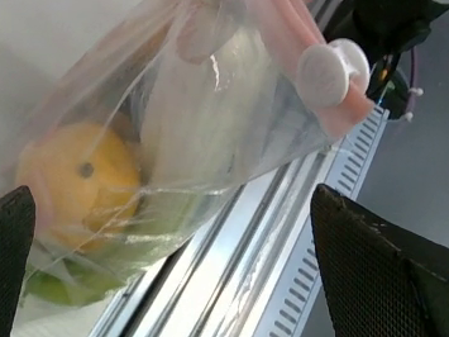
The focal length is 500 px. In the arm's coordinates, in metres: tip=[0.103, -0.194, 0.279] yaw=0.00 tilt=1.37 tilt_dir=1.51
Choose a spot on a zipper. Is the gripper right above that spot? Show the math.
Zipper: at (294, 1)
Spot straight below the gripper: (67, 317)
Offset right in the image ≈ 0.018 m
Offset up in the image ≈ 0.039 m
Image right, in the arm's axes = (cos(yaw), sin(yaw)) = (cos(0.00), sin(0.00)) = (1.000, 0.000)
Image up, in the arm's axes = (-sin(yaw), cos(yaw)) = (0.000, 1.000)
Move = offset right * image right + offset up * image up = 0.018 * (1.000, 0.000) + 0.039 * (0.000, 1.000) = (0.018, 0.039) m
Goal = tip + move = (0.103, -0.194) + (0.018, 0.039) = (0.121, -0.155) m
Length of the move = sqrt(0.018^2 + 0.039^2) = 0.043 m
Lined up (within 0.02 m)? 0.043 >= 0.02, so no
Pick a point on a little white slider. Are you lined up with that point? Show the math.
Little white slider: at (334, 71)
Spot straight below the gripper: (67, 317)
Offset right in the image ≈ 0.024 m
Offset up in the image ≈ 0.016 m
Image right, in the arm's axes = (cos(yaw), sin(yaw)) = (cos(0.00), sin(0.00)) = (1.000, 0.000)
Image up, in the arm's axes = (-sin(yaw), cos(yaw)) = (0.000, 1.000)
Move = offset right * image right + offset up * image up = 0.024 * (1.000, 0.000) + 0.016 * (0.000, 1.000) = (0.024, 0.016) m
Goal = tip + move = (0.103, -0.194) + (0.024, 0.016) = (0.127, -0.178) m
Length of the move = sqrt(0.024^2 + 0.016^2) = 0.029 m
Lined up (within 0.02 m)? 0.029 >= 0.02, so no
